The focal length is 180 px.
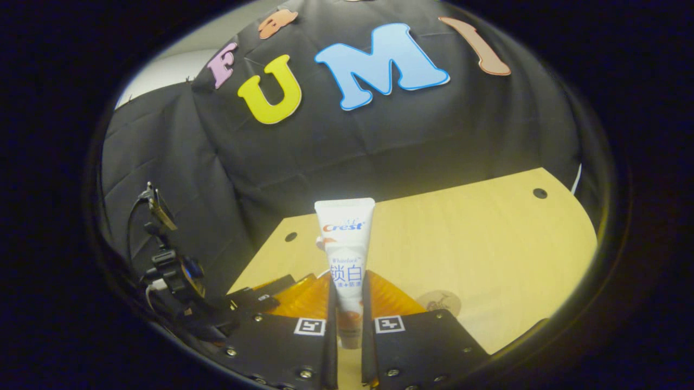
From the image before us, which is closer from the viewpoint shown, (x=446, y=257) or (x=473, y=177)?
(x=446, y=257)

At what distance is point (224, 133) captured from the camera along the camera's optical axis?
28.40 inches

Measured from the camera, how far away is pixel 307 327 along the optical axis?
2.38 inches

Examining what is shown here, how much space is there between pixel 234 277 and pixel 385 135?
3.697 ft

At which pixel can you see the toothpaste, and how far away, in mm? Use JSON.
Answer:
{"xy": [345, 260], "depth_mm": 114}

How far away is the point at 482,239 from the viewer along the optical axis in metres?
0.309

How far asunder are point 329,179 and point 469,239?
0.575m

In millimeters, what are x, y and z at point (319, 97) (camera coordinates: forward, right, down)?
(536, -106, -433)

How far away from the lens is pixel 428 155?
511 millimetres

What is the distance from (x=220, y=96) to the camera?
0.587 metres

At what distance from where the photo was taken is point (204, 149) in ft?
2.401

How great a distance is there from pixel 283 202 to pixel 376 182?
1.679 ft

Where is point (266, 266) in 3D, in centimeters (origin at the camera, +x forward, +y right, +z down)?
(53.0, -28.9, 27.1)

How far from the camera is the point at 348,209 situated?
0.107 m

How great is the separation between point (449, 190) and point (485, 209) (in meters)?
0.162

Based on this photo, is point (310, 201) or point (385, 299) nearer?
point (385, 299)

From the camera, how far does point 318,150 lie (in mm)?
669

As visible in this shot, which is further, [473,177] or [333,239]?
[473,177]
